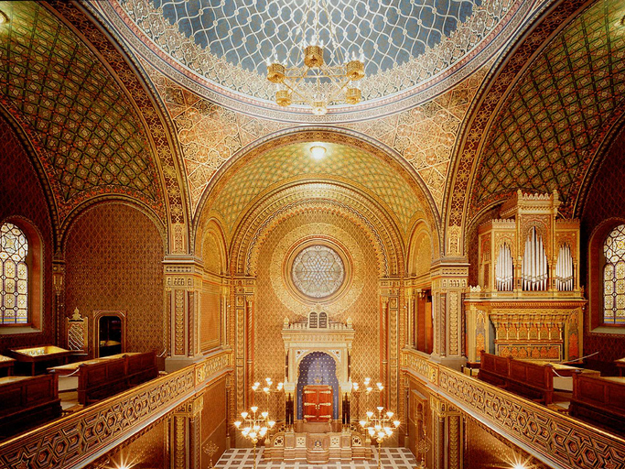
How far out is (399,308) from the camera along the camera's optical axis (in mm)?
17803

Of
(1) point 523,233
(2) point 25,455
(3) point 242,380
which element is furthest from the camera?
(3) point 242,380

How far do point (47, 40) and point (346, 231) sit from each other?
1239cm

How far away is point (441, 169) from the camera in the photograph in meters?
12.5

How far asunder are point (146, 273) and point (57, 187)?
3.69m

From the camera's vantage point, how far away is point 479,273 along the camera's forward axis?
13.5m

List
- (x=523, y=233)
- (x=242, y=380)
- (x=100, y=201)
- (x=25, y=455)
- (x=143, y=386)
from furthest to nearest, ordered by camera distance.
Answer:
1. (x=242, y=380)
2. (x=100, y=201)
3. (x=523, y=233)
4. (x=143, y=386)
5. (x=25, y=455)

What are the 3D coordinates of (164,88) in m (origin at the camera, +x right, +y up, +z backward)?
(-3.60, 3.55, -10.80)

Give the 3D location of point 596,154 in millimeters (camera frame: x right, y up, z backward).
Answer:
(7848, 2214, -11952)

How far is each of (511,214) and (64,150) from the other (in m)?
12.9

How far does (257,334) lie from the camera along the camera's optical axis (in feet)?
60.0

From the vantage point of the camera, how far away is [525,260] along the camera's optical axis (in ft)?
39.2

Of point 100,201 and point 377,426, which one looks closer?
point 377,426

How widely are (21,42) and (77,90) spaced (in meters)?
1.62

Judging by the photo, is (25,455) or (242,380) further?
(242,380)

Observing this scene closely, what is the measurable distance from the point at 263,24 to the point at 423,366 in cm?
1179

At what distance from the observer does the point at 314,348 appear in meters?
17.6

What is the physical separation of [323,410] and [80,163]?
12552 mm

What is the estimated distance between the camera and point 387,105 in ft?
39.8

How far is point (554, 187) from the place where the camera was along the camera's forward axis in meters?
13.0

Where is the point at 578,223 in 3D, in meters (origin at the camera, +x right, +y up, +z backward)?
(7.66, 0.30, -12.43)

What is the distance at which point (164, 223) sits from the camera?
46.3 ft

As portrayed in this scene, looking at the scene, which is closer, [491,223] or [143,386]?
[143,386]
